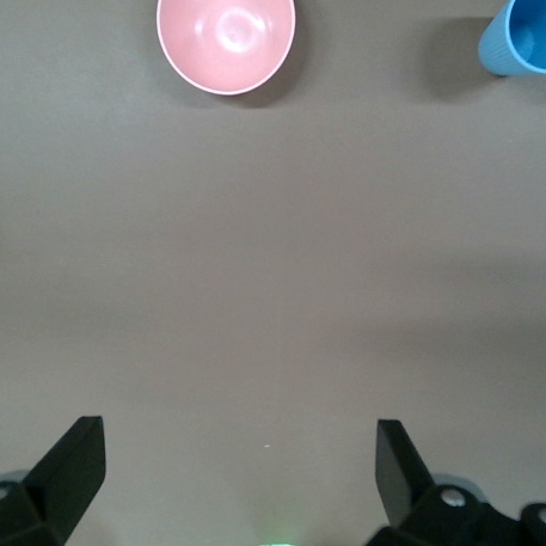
The lateral and vertical move bringing the gripper in line with the pink bowl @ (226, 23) is 3.7 centimeters to the left and 27.0 centimeters up.
The gripper's remaining advance to be level with the pink bowl is 35.2 centimeters.
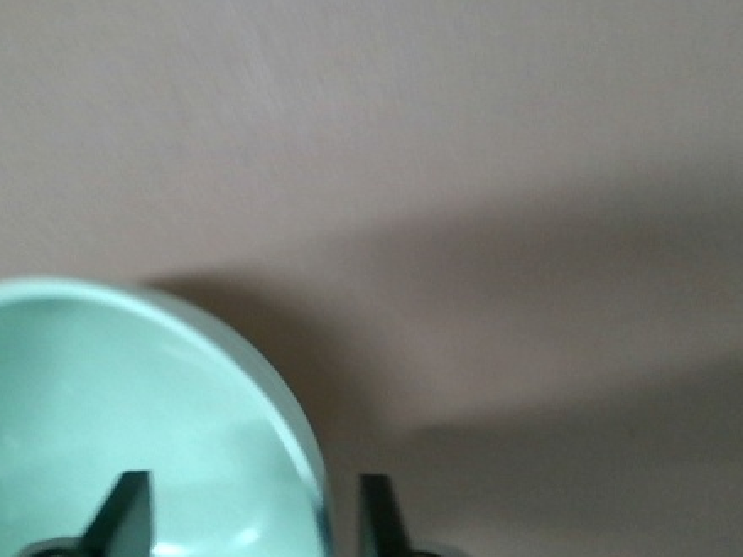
The lateral and vertical move bringing the gripper in line with the green bowl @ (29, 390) is 7.3 centimeters to the left and 1.8 centimeters up.
The gripper's remaining advance to be level with the green bowl is 4.1 centimeters.
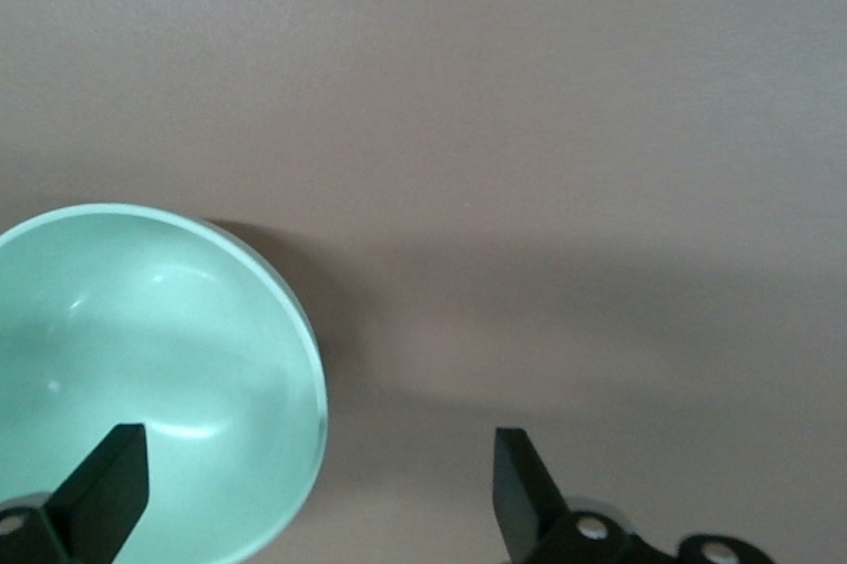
The lateral and vertical move bringing the gripper in line with the green bowl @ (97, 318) is 9.6 centimeters to the left and 1.4 centimeters up.
The gripper's remaining advance to be level with the green bowl is 7.7 centimeters.
